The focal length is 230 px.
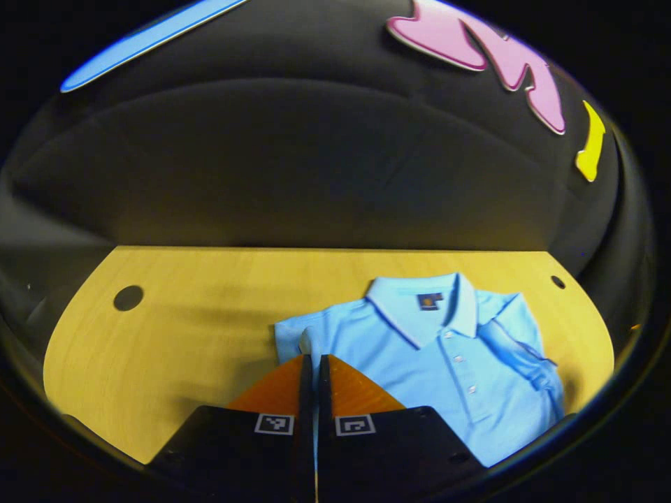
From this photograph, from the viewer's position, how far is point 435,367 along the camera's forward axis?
0.187 meters

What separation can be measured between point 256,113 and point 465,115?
0.203m

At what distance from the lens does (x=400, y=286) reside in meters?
0.274

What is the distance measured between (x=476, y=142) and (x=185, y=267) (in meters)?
0.409

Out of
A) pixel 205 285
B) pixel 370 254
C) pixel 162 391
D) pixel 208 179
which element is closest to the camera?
pixel 162 391

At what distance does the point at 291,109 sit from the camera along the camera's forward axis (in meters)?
0.148

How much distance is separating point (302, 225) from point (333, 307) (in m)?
0.122

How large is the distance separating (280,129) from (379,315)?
0.786ft

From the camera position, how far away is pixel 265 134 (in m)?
0.164

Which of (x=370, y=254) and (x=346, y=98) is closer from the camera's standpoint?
(x=346, y=98)

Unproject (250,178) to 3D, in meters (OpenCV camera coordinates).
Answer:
(-0.085, -0.085, 0.205)

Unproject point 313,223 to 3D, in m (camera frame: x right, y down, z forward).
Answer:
(-0.027, -0.041, 0.278)

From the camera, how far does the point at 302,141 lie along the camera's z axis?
177 millimetres

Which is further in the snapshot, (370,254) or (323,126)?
(370,254)

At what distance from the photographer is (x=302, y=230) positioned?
0.947ft

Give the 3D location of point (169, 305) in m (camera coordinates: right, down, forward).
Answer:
(-0.191, 0.071, 0.200)

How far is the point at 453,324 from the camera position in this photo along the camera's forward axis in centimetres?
22.7

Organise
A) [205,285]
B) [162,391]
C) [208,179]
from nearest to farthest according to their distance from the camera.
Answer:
1. [162,391]
2. [208,179]
3. [205,285]

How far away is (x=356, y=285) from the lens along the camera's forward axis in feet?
0.895

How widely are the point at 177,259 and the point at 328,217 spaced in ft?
0.757

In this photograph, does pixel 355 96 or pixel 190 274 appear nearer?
pixel 355 96

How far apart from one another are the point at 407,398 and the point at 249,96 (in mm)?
330

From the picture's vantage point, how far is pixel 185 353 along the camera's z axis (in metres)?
0.157
